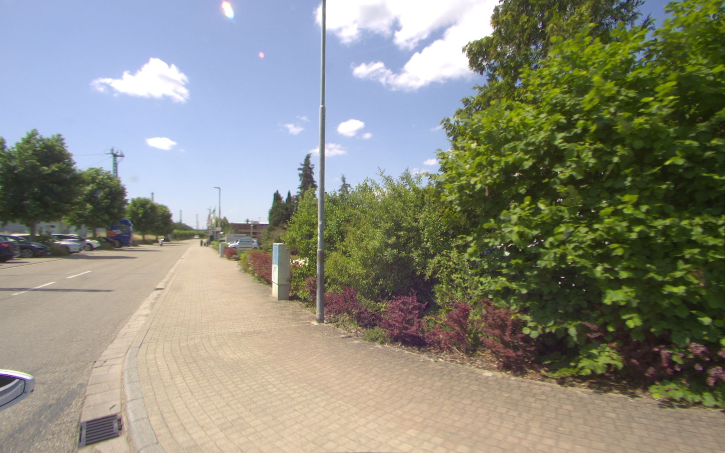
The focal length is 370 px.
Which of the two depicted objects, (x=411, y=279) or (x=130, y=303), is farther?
(x=130, y=303)

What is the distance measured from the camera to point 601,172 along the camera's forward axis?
3.55 metres

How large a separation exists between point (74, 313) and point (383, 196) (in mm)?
6792

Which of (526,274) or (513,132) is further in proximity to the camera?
(513,132)

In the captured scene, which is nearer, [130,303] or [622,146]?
[622,146]

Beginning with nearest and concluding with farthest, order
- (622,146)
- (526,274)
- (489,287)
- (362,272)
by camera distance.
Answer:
(622,146) → (526,274) → (489,287) → (362,272)

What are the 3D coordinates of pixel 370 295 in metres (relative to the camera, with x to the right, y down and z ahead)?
(0.15, 1.15, 7.13)

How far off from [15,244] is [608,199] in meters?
26.4

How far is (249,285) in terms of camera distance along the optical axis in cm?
1220

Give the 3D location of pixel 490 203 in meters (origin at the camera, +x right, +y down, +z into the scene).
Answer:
(1.56, -0.36, 4.53)

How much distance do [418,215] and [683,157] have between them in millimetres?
3678

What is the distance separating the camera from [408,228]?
240 inches

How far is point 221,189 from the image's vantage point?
3773cm

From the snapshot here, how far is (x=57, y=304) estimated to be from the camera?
329 inches

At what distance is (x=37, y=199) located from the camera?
25634mm

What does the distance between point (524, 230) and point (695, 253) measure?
1.33 metres

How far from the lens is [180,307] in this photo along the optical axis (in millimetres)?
8135

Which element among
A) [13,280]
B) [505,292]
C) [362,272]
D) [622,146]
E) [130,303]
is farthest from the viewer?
[13,280]

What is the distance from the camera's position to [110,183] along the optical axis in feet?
134

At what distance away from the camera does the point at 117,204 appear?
135 ft

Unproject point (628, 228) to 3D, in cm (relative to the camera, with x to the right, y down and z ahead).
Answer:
(239, -4, 334)

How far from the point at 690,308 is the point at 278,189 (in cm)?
3033

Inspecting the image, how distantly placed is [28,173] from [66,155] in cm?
245
